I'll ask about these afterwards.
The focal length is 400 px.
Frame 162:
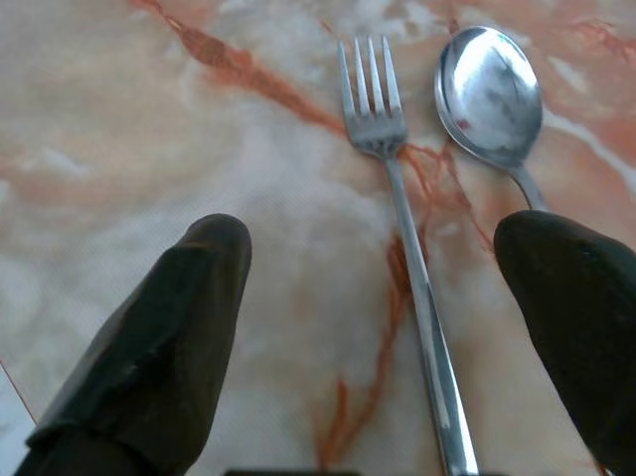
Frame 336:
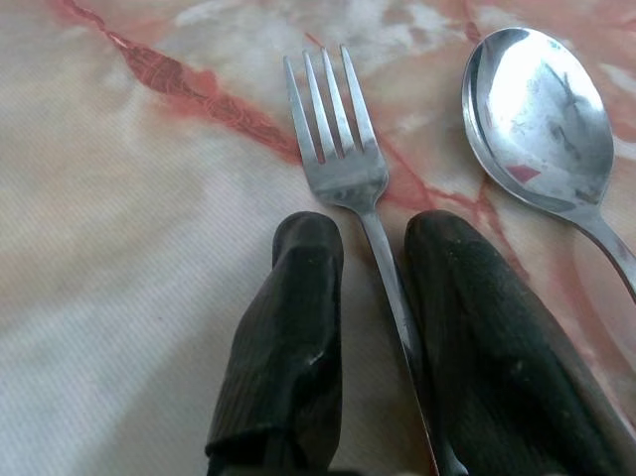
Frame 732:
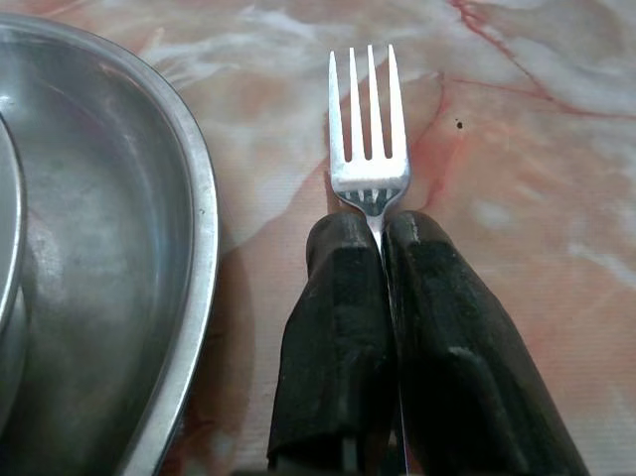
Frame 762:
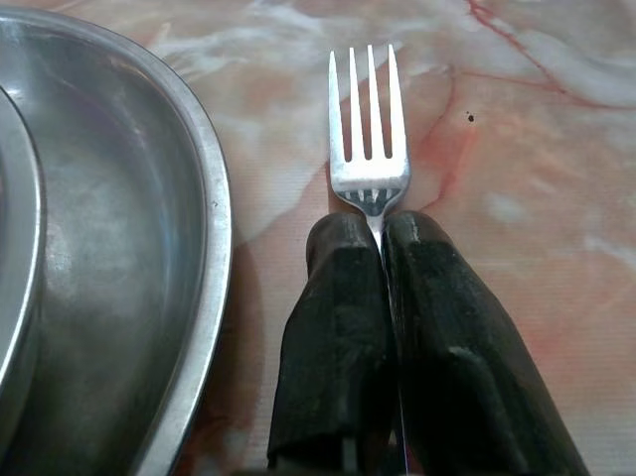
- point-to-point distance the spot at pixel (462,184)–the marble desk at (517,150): 27 mm
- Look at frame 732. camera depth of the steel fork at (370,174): 130 mm
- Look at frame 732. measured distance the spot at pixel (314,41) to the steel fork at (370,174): 86 mm
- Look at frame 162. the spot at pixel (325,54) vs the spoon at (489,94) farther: The spot at pixel (325,54)
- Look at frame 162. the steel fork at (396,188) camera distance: 147 mm
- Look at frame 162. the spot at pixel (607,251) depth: 69 mm
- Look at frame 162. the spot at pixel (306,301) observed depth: 133 mm
